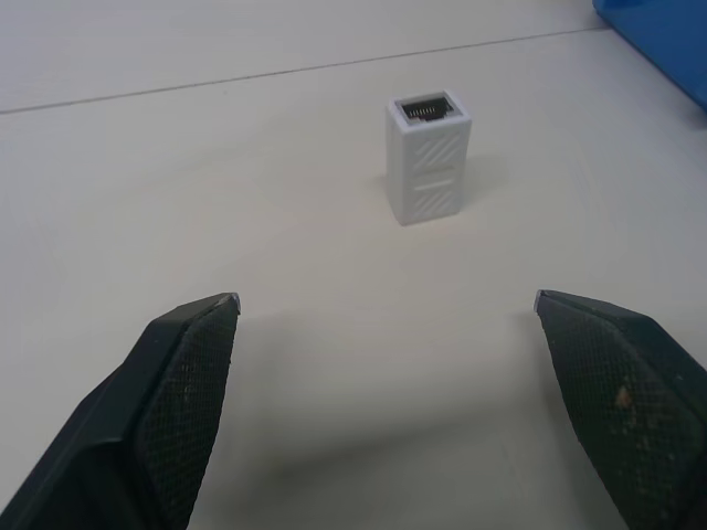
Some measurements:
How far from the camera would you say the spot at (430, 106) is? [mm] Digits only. 125
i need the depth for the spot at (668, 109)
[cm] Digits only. 17.3
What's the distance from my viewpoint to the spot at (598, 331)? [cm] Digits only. 7.6
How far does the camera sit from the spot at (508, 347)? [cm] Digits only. 10.9
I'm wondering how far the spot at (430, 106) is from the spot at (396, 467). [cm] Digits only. 9.6
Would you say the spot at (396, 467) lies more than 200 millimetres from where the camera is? no
